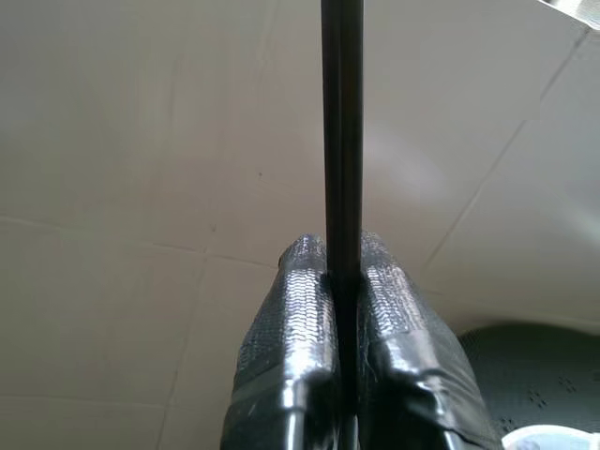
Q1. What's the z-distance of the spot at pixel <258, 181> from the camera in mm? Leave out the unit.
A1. 280

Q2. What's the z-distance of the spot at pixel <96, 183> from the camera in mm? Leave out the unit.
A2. 268

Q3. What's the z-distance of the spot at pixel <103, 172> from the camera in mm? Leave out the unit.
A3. 264

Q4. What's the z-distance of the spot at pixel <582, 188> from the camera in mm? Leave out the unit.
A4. 319

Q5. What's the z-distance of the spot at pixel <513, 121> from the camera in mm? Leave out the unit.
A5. 276

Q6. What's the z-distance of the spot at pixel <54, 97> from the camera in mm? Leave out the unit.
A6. 233

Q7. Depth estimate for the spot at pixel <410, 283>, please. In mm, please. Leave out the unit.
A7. 70

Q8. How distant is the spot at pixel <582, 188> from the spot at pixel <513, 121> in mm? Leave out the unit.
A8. 104

